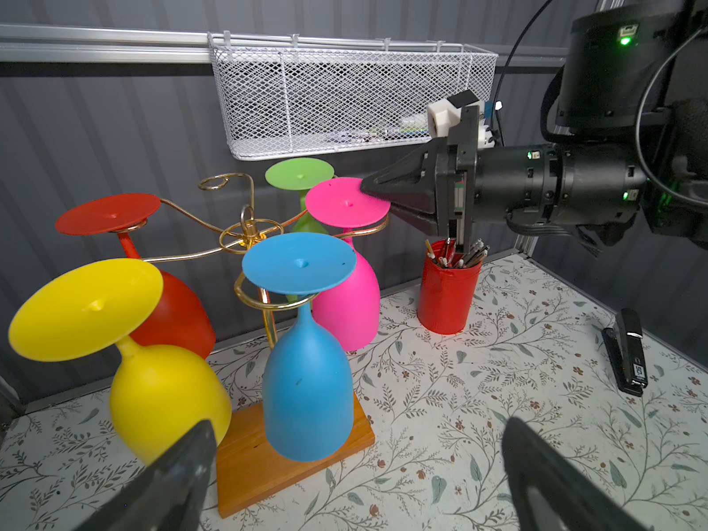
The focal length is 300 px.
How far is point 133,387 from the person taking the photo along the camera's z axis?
0.715 feet

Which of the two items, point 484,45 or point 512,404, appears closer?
point 512,404

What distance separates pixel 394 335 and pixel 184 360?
433mm

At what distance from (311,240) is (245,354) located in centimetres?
42.4

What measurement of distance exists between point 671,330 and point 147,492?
93.3cm

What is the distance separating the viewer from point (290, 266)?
0.20 metres

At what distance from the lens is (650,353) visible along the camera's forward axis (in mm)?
571

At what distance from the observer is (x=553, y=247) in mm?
840

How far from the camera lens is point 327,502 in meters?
0.39

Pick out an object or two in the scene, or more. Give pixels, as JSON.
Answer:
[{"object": "thin gold wire rack", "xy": [249, 230]}, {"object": "matte pink wine glass", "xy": [353, 299]}]

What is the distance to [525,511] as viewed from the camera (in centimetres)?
8.1

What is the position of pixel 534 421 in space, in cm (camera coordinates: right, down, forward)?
(28.8, 23.1, 46.8)

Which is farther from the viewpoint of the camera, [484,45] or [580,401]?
[484,45]

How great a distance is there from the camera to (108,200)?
284mm

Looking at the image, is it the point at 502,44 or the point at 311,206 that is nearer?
the point at 311,206

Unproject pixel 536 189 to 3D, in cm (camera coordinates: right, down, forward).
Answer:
(13.1, -5.1, 21.2)

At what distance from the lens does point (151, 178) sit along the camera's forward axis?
0.44 m

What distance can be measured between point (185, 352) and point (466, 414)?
1.390 feet
